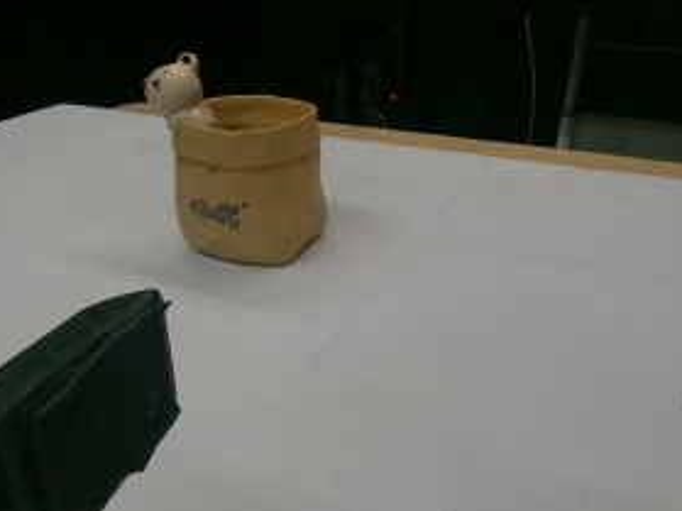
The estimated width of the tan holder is 7.7 cm.
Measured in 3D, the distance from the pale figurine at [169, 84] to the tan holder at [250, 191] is 6.3 cm.
